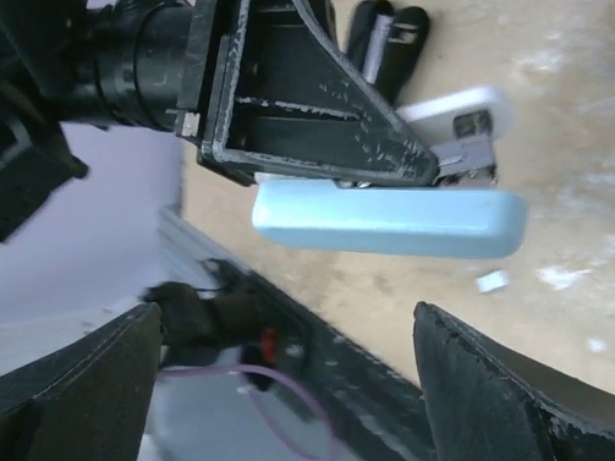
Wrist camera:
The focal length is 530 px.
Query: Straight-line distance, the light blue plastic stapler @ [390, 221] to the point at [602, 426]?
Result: roughly 12.7 centimetres
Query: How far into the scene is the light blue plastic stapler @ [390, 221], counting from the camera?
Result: Maybe 19.0 centimetres.
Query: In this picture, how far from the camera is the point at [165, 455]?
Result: The camera is 94.9 centimetres from the point at [165, 455].
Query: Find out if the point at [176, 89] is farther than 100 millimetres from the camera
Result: yes
